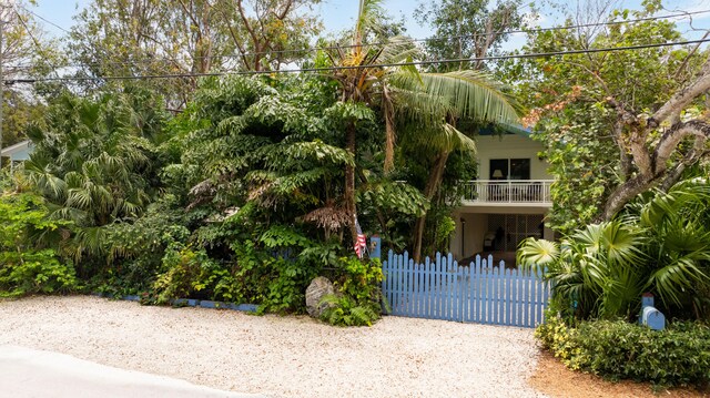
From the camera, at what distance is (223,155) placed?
7887mm

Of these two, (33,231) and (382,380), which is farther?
(33,231)

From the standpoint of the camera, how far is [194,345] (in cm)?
620

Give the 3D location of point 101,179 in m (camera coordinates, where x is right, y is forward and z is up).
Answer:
(-5.59, 9.70, 0.44)

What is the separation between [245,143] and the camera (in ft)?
26.0

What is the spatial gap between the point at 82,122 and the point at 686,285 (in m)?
12.2

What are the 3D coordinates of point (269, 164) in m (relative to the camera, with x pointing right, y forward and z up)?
(-1.52, 7.79, 0.61)

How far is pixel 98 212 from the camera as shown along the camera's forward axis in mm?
9742

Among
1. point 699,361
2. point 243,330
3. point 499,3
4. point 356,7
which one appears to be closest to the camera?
point 699,361

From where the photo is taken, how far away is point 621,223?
5520 millimetres

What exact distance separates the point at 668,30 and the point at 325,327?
881 centimetres

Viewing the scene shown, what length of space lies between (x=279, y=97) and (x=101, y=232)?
483 cm

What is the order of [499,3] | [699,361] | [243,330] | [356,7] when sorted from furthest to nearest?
[499,3]
[356,7]
[243,330]
[699,361]

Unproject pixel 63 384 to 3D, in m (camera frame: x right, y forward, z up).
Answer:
(-3.18, 4.80, -2.02)

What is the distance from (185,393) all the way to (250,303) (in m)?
3.60

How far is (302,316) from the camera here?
7703mm

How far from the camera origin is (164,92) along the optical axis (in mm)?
19422

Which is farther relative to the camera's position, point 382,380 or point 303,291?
point 303,291

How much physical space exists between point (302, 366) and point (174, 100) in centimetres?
1798

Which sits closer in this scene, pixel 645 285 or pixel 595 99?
pixel 645 285

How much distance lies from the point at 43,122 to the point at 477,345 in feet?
38.9

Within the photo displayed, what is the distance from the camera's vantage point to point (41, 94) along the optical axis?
69.4 ft

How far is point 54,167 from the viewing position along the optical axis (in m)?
10.2
